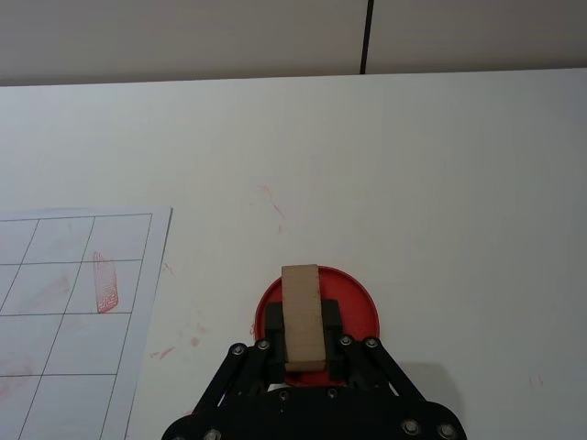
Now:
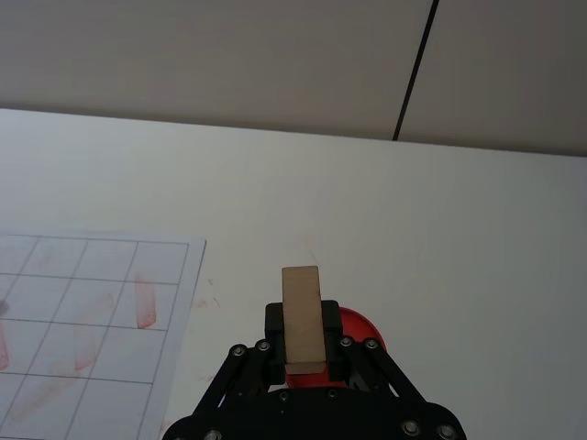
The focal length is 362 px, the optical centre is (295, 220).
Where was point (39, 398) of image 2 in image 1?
out of view
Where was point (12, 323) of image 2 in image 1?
out of view
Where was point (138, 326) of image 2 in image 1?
[97, 311]
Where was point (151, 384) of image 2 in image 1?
[115, 375]
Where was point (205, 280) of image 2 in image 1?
[173, 252]
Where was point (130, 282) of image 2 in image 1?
[87, 263]
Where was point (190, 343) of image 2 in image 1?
[158, 324]
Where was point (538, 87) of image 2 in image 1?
out of view
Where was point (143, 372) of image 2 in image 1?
[106, 362]
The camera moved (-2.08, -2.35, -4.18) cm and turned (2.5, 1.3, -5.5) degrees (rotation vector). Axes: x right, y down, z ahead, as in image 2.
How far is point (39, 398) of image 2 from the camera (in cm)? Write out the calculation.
Same point in image 1: out of view, so can't triangulate
Depth by eye ≈ 24.0 cm
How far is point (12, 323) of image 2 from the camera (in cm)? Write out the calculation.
Same point in image 1: out of view, so can't triangulate
Depth by eye ≈ 26.3 cm
